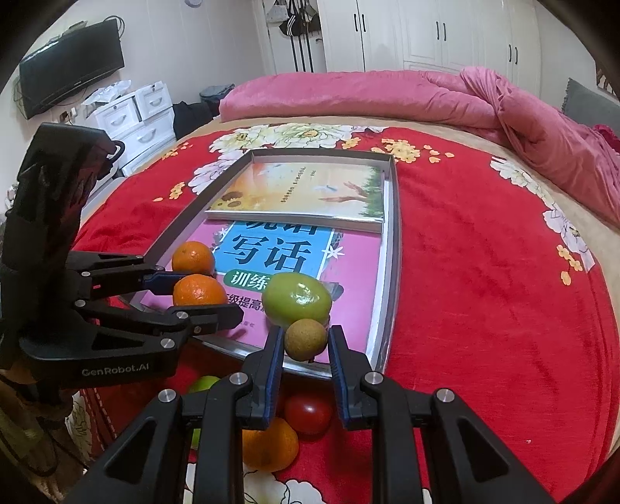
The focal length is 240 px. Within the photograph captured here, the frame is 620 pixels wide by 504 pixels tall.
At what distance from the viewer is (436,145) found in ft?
1.113

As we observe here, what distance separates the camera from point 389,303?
0.489 ft

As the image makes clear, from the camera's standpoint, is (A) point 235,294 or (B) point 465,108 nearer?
(A) point 235,294

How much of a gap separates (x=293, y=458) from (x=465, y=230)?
10.03 inches

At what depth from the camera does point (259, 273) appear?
8.11 inches

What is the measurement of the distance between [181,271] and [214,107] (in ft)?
6.083

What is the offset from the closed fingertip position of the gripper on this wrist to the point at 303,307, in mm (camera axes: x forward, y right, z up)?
(12, -3, 15)

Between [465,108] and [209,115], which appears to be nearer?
[465,108]

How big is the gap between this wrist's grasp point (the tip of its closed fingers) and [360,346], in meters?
0.046

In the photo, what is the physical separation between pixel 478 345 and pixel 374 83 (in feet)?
2.449

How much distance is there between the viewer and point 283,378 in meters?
0.139

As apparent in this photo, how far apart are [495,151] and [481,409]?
581 mm

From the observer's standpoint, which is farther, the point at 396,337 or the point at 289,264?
the point at 289,264

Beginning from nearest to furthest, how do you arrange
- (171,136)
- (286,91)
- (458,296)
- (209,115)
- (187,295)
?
1. (187,295)
2. (458,296)
3. (286,91)
4. (171,136)
5. (209,115)

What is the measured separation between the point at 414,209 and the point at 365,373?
0.721 feet

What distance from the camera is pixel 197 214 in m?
0.262

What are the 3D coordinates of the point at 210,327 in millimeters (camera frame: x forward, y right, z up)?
(130, -58, -33)

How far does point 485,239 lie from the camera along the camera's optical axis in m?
0.198

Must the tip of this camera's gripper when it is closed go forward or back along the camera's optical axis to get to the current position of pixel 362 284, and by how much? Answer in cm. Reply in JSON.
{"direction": "forward", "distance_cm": 6.0}

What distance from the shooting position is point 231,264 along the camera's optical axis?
0.216 m

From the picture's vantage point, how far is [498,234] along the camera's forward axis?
0.197 meters

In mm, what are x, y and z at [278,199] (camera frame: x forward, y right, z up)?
(265, -34, 83)

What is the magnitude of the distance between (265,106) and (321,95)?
0.183m

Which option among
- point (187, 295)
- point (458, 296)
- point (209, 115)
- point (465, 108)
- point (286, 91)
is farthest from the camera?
point (209, 115)

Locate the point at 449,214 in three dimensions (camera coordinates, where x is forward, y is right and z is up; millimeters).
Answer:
(228, 160, 64)

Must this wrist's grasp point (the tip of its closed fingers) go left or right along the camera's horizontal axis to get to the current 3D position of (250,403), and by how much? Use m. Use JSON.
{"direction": "left", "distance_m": 0.020}

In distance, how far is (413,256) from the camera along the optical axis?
0.200 m
